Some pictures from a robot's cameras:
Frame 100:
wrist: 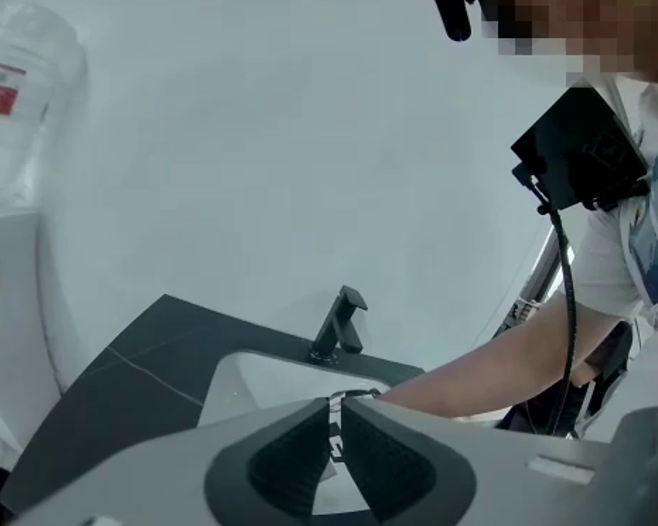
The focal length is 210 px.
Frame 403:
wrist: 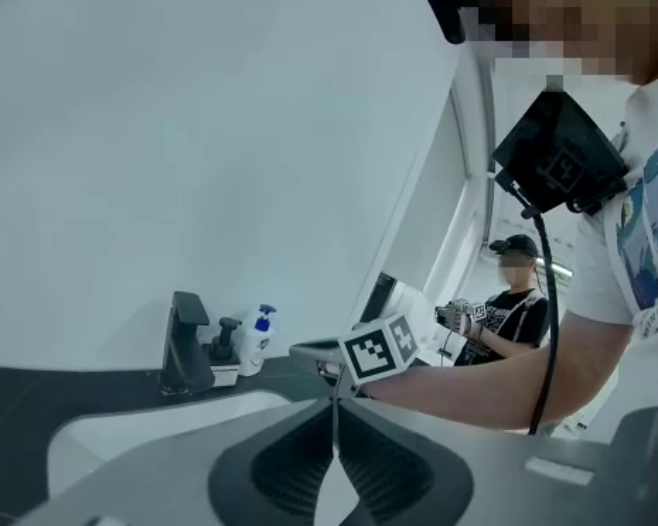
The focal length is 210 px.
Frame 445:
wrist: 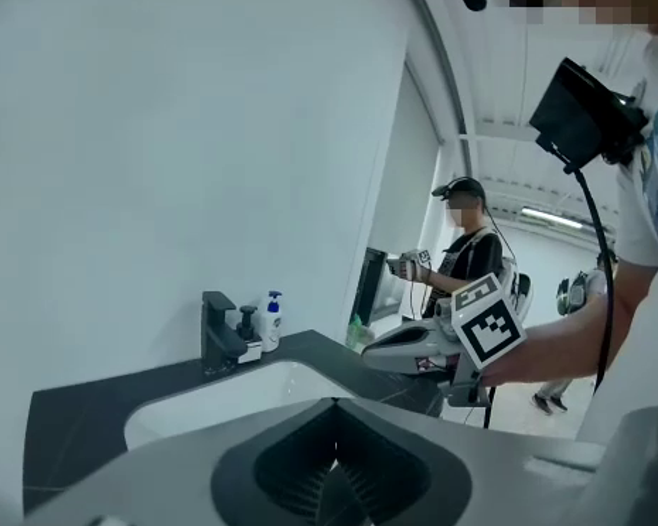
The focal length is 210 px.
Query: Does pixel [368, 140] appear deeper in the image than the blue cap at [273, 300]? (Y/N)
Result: Y.
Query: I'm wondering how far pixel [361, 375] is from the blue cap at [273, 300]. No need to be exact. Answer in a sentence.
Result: Measured in 3D, the distance from the blue cap at [273, 300] to pixel [361, 375] is 32 cm.
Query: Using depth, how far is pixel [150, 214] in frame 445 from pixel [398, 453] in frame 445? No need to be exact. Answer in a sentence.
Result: The distance separating pixel [150, 214] in frame 445 and pixel [398, 453] in frame 445 is roughly 51 cm.
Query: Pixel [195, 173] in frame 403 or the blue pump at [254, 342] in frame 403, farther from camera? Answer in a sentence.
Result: Comparing pixel [195, 173] in frame 403 with the blue pump at [254, 342] in frame 403, the object at greater depth is the blue pump at [254, 342] in frame 403.
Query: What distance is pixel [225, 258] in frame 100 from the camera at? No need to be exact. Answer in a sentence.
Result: The scene depth at pixel [225, 258] in frame 100 is 45 cm.
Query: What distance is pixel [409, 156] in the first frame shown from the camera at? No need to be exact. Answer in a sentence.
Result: As far as I can tell, pixel [409, 156] in the first frame shown is 46 cm from the camera.
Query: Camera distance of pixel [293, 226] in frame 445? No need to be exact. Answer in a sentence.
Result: The scene depth at pixel [293, 226] in frame 445 is 65 cm.
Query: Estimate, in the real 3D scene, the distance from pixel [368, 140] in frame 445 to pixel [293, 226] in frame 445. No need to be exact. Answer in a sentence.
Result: The distance from pixel [368, 140] in frame 445 to pixel [293, 226] in frame 445 is 51 cm.
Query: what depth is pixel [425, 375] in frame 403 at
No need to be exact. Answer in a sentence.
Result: Measured from the camera, pixel [425, 375] in frame 403 is 24 cm away.
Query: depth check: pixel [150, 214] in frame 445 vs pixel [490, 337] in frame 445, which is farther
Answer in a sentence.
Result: Of pixel [150, 214] in frame 445 and pixel [490, 337] in frame 445, the one with the larger depth is pixel [150, 214] in frame 445.
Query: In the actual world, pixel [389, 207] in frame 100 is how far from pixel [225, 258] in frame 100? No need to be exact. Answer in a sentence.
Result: The Euclidean distance from pixel [389, 207] in frame 100 to pixel [225, 258] in frame 100 measures 38 cm.
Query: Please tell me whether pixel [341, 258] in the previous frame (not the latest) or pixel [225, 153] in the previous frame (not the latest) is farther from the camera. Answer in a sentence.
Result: Of pixel [341, 258] in the previous frame (not the latest) and pixel [225, 153] in the previous frame (not the latest), the more remote from the camera is pixel [341, 258] in the previous frame (not the latest).
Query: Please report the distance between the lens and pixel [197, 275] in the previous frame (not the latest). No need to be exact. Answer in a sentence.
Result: The camera sees pixel [197, 275] in the previous frame (not the latest) at a depth of 39 cm.
